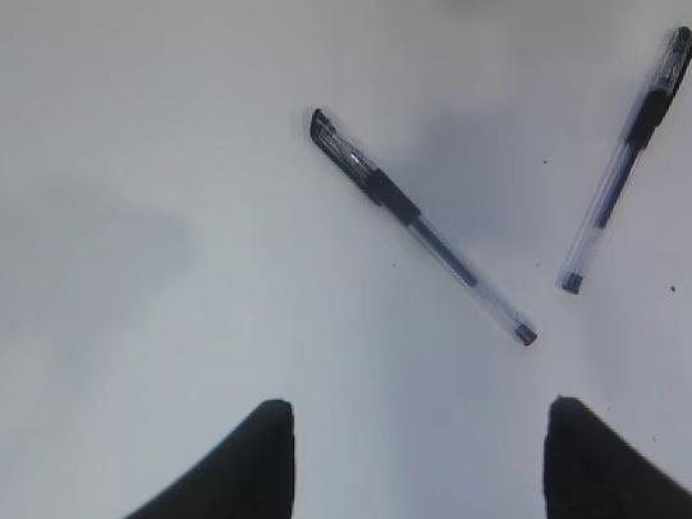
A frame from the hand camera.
Would you say the pen at (376, 184) is less than 40 centimetres from the gripper's fingertips?
Answer: Yes.
